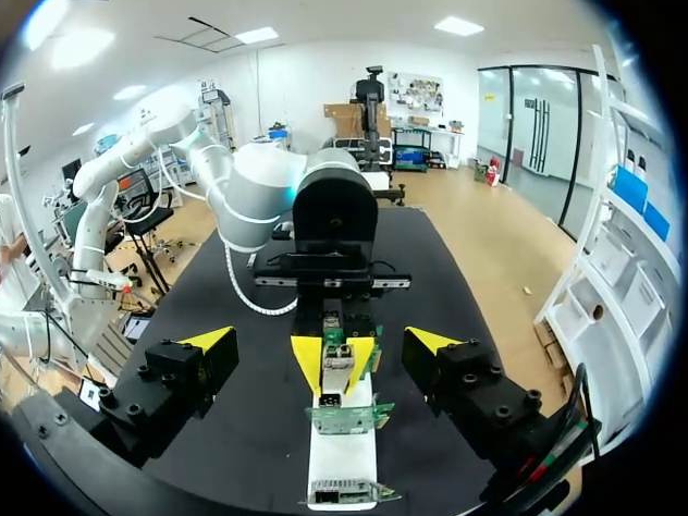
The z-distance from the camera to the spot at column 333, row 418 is 155mm.
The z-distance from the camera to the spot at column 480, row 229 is 2036mm.
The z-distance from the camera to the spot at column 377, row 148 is 1956mm.
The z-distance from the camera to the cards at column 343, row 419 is 158mm.
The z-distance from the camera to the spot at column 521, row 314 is 1176mm.
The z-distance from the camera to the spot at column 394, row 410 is 252mm.
